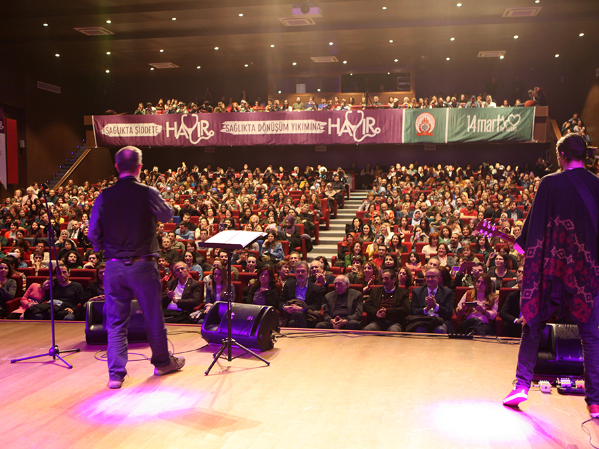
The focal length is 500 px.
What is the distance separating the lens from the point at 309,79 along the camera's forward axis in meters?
17.1

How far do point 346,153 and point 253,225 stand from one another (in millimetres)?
8269

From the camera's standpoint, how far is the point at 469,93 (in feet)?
53.6

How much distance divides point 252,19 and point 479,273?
29.9 feet

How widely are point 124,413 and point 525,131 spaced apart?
1247cm

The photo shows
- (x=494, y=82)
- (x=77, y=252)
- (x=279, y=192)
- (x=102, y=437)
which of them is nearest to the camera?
(x=102, y=437)

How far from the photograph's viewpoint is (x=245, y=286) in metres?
5.98

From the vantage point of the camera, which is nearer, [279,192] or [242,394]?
[242,394]

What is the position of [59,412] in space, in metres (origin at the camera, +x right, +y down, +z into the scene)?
(-1.30, 1.02, 2.75)

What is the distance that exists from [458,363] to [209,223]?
20.9ft

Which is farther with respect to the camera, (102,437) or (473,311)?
(473,311)

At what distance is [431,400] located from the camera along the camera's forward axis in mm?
2880

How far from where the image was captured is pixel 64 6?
1093cm

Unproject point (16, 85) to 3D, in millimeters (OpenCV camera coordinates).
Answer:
(-8210, -4050, 14749)

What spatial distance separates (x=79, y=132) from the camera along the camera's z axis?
17818 millimetres

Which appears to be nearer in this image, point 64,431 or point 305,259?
point 64,431

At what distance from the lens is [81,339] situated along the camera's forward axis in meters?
4.32

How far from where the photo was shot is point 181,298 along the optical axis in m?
5.29

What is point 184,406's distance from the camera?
2830 millimetres

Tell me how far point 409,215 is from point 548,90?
30.3 feet

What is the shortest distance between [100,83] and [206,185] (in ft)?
26.2

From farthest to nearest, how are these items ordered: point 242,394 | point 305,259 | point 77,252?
point 305,259 > point 77,252 > point 242,394

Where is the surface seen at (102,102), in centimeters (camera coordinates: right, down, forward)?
(-715, -441, 1835)
